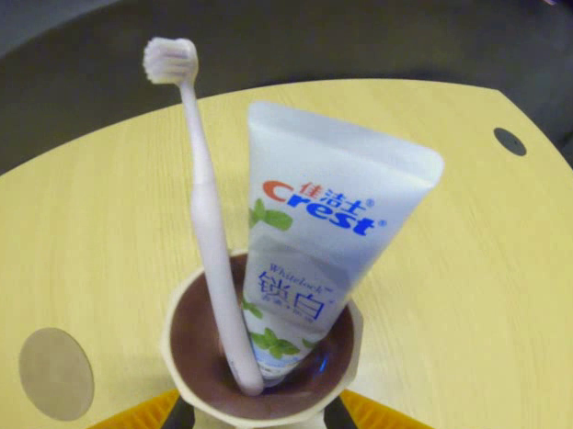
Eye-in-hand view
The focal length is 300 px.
[request] What's the z-distance of the point at x=425, y=339 from the camera, in mm? Just the number.
[reply] 180
[request] Which sits in front relative to the camera, the pink toothbrush located at x=204, y=211 or the wooden desk located at x=495, y=294?
[reply] pink toothbrush
[request] Camera-to-point at x=153, y=300 range, in mm? Just the number.
[reply] 189
[request] Determine whether the white toothpaste tube located at x=316, y=231 is located at a distance greater than 34 mm from the camera.
[reply] Yes
[request] The round brown coaster located at x=57, y=373 — depth, in mm? Just the number.
[reply] 147
[request] Estimate how far from the lens the cream cup located at x=191, y=341 is. (Unit: mm) Just the number.
[reply] 108
[request] Determine whether the point at x=146, y=254 is located at a distance greater than 500 mm from the camera.
[reply] No
[request] What distance separates the point at x=356, y=192 from the camera, in mm? Just the number.
[reply] 67
